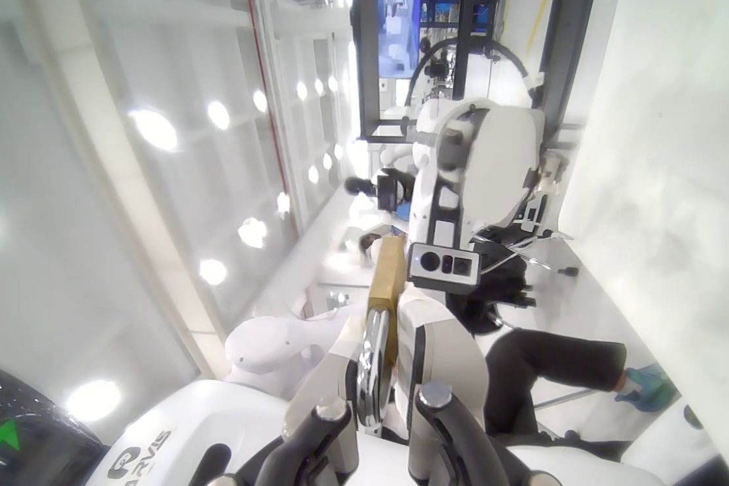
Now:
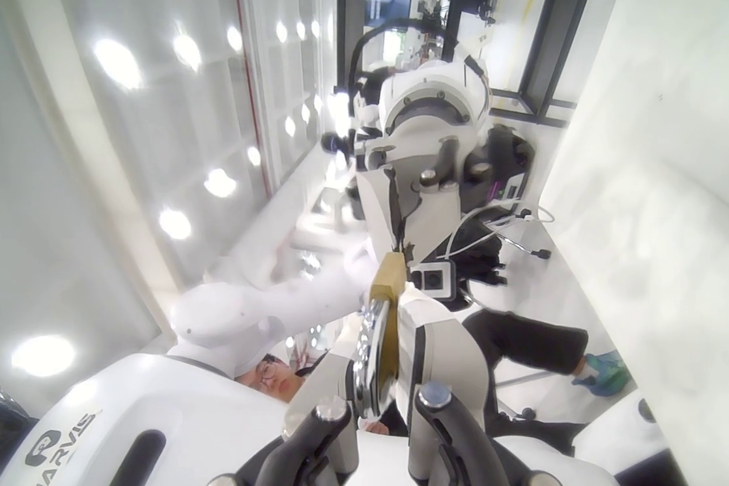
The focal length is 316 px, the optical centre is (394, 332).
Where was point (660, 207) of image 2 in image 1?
[674, 210]
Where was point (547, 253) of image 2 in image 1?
[574, 271]
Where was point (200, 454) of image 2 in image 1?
hidden
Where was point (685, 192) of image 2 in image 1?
[695, 193]
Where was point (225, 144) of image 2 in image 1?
[256, 196]
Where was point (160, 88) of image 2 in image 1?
[196, 150]
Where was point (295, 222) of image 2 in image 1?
[321, 261]
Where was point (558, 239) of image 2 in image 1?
[581, 252]
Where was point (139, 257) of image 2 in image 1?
[180, 303]
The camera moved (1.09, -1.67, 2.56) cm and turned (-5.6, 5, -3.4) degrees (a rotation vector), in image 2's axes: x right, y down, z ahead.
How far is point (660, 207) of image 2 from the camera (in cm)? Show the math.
Same point in image 1: (674, 210)
Lens distortion: too large to triangulate
Depth by eye ≈ 24.9 cm
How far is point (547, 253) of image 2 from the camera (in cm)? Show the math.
Same point in image 1: (574, 271)
Lens distortion: small
Corrected for the turn = (574, 271) rotated by (5.6, -5, 3.4) degrees = (547, 252)
Shift in y = 252 − 253 = -1 px, too small to triangulate
Depth by eye ≈ 164.8 cm
